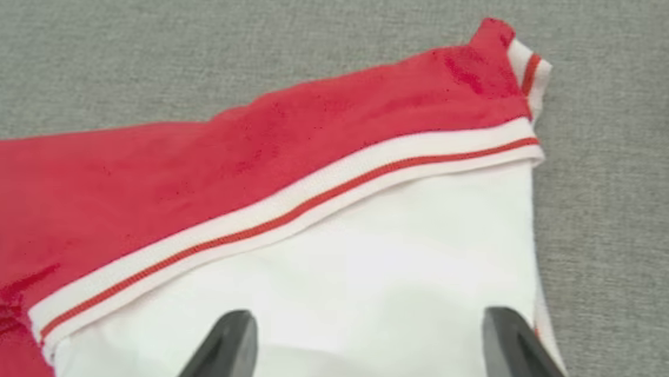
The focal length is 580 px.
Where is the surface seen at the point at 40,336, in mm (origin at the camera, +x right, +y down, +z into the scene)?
(-87, 43, 168)

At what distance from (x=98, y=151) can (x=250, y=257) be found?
0.074 m

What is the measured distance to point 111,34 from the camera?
264 mm

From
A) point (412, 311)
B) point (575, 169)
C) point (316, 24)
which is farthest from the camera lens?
point (316, 24)

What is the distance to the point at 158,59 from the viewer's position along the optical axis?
0.249 meters

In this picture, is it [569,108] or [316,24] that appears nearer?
[569,108]

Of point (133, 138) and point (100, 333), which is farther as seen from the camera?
point (133, 138)

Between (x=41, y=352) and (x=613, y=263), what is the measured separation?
18.2 centimetres

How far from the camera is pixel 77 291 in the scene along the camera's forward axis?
0.571 ft

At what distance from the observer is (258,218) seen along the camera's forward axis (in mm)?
181

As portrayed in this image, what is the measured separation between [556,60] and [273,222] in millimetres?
120

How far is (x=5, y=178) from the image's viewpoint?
20.2 centimetres

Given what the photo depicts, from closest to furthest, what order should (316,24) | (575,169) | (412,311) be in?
(412,311)
(575,169)
(316,24)

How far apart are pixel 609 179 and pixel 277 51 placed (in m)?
0.133

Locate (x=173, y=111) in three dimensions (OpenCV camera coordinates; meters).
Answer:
(-0.062, -0.029, 0.231)

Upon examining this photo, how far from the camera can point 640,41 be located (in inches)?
8.52

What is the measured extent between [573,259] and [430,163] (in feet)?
0.171

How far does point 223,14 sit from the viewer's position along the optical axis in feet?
0.850

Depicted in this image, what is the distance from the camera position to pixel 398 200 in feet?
0.580

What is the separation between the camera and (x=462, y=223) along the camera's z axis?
16.9 centimetres

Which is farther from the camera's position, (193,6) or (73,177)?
(193,6)

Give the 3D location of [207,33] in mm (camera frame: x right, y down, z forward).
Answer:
(-53, -63, 254)

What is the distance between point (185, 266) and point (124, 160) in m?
0.052
